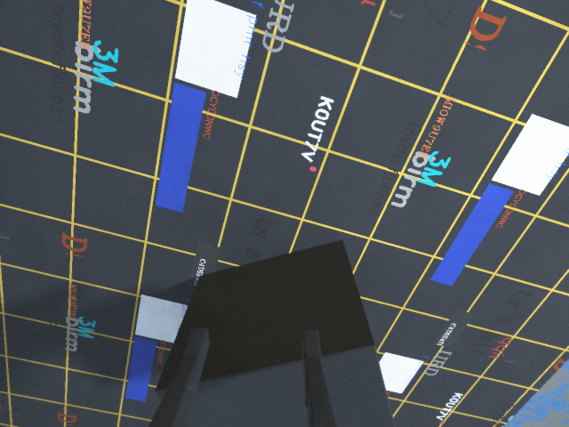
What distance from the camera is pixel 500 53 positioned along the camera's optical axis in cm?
16.8

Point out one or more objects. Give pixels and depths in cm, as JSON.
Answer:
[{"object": "box", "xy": [269, 343], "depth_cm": 15.4}]

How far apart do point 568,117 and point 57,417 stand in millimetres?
442

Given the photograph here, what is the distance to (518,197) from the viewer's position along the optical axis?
0.662ft

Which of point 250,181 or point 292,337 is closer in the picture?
point 292,337

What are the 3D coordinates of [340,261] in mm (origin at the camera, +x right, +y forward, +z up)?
(33, 195, -28)

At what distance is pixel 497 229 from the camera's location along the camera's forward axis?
0.211 meters

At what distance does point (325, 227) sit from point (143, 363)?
186mm

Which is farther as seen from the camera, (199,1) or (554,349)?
(554,349)

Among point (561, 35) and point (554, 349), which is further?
point (554, 349)

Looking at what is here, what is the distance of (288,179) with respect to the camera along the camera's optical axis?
0.197 meters

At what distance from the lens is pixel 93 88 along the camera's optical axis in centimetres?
17.6

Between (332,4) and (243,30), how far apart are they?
45mm

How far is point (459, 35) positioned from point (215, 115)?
13.0cm

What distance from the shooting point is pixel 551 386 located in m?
1.351

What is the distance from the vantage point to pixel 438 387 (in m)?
0.276

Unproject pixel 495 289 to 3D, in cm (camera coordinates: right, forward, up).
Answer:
(14.8, 23.2, -5.3)

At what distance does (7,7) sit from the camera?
0.160 m
